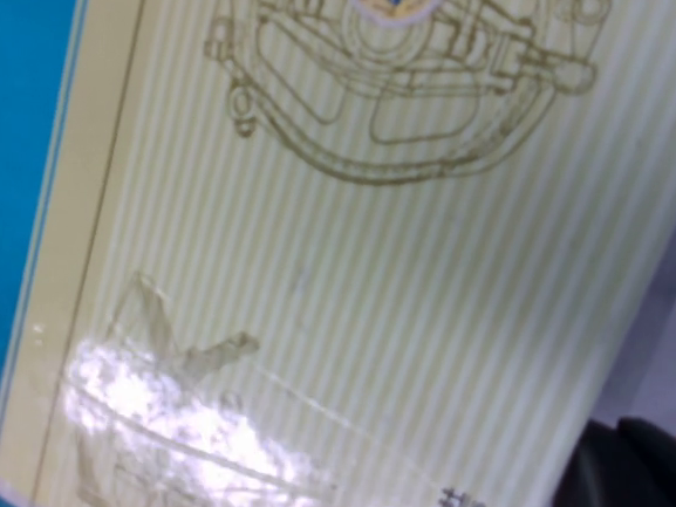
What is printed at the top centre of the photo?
It is a line drawing of a rounded mechanical part.
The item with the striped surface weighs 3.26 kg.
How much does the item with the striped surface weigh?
3.26 kg
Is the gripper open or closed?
Can't tell from this view
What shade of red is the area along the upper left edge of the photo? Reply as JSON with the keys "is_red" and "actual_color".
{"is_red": false, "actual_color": "blue"}
How far off is the spot at (341,253) from whoever took this picture, in cm?
The depth is 11.8 centimetres.
